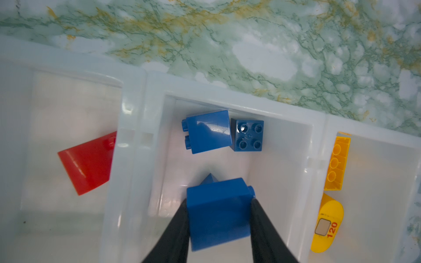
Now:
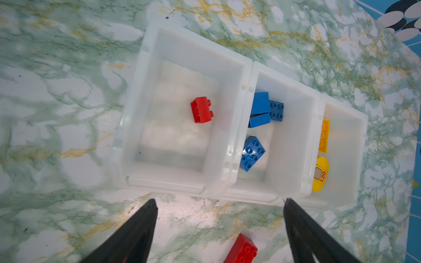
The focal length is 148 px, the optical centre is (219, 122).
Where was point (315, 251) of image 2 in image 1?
on the gripper
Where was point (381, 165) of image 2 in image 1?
out of view
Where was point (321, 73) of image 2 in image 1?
[338, 53]
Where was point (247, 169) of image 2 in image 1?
hidden
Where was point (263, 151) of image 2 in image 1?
hidden
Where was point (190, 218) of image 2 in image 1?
out of view
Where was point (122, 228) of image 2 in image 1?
on the gripper
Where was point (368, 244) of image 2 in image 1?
out of view
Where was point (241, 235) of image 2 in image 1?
out of view
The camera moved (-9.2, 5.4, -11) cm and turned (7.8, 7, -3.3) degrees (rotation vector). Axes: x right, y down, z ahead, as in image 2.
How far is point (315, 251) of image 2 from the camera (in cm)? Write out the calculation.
In image 1: it moves with the camera, so can't triangulate
Estimated depth: about 6.5 cm
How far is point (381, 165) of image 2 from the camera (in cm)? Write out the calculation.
In image 1: out of view, so can't triangulate
Estimated depth: about 40.2 cm
